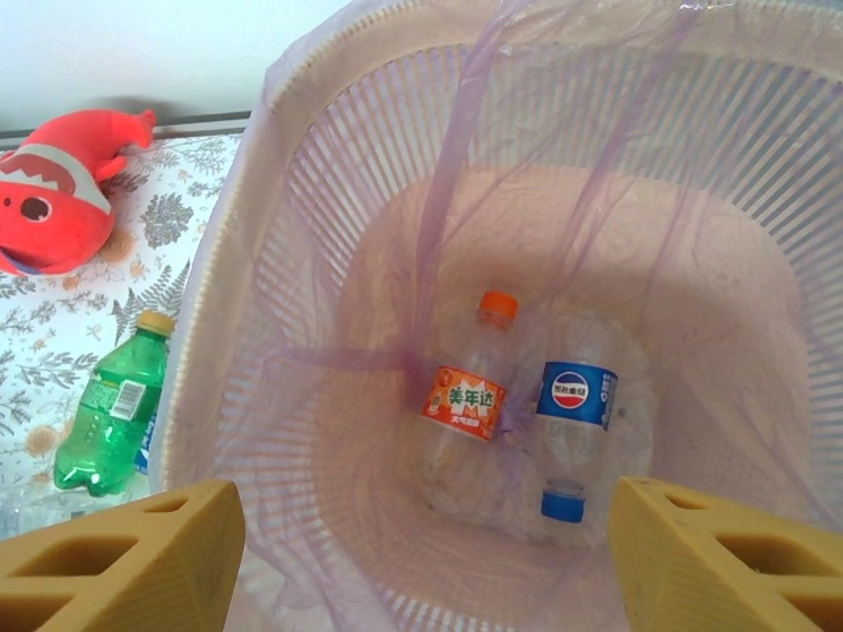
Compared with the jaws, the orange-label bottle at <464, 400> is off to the right.
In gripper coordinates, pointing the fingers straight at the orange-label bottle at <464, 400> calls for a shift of 0.030 m right and 0.153 m down.
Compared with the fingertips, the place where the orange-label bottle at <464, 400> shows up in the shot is higher.
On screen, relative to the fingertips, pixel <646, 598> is lower.
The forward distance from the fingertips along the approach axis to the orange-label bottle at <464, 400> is 0.245 m.
